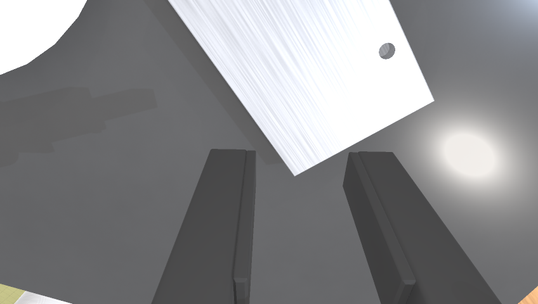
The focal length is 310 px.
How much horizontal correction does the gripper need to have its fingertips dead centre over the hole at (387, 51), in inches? 2.1
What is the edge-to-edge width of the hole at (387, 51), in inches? 0.3
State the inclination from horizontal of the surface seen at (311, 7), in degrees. 0
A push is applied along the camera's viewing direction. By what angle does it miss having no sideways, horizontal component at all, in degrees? 26
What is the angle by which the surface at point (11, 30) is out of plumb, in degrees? 70
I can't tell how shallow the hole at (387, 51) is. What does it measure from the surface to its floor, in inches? 0.4
